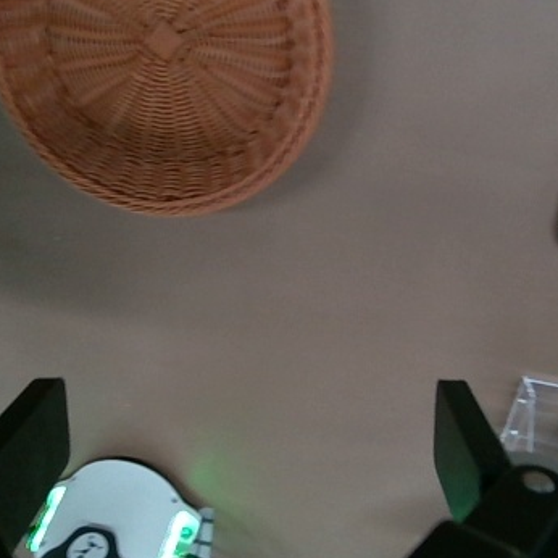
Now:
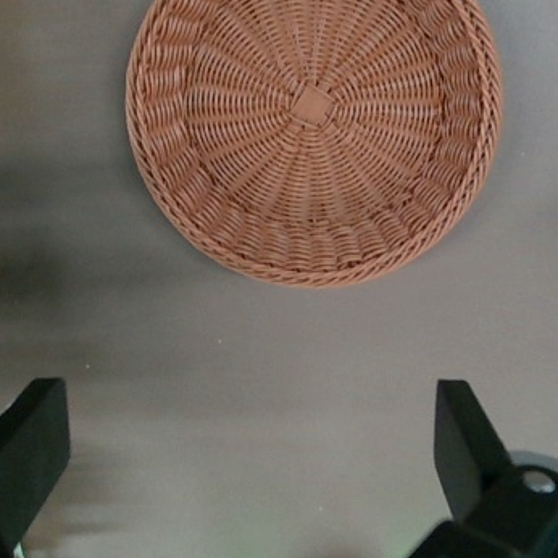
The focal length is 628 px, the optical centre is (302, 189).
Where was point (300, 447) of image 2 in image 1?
[116, 349]
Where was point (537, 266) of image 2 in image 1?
[354, 241]
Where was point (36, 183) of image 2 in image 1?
out of view
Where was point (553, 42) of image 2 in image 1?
[407, 35]
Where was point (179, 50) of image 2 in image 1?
out of view
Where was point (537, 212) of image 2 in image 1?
[363, 191]
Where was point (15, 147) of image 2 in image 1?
out of view
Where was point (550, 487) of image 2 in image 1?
on the gripper
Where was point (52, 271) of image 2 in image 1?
out of view
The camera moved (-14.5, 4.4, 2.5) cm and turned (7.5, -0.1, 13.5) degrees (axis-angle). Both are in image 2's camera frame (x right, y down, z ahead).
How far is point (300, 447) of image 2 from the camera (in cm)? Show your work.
In image 1: (116, 349)
Lens distortion: small
Without the rotation = (116, 349) rotated by (-7.5, 0.1, -13.5) degrees = (163, 481)
Shift in x = 163 - 300 = -137 px
Pixels from centre = 163 - 302 = -139 px
Depth = (focal length * move right - pixels from centre * move ahead) / shift = (628 * (-14.5) - (-139) * 2.5) / (-137) = (-9106 - (-347.5)) / (-137) = -8758.5 / (-137) = 63.9 cm
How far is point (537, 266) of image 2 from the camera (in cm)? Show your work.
In image 1: (354, 241)
Lens distortion: small
Without the rotation = (354, 241) rotated by (-7.5, 0.1, -13.5) degrees = (377, 310)
Shift in x = 377 - 537 = -160 px
Pixels from centre = 377 - 302 = 75 px
Depth = (focal length * move right - pixels from centre * move ahead) / shift = (628 * (-14.5) - 75 * 2.5) / (-160) = (-9106 - 187.5) / (-160) = -9293.5 / (-160) = 58.1 cm
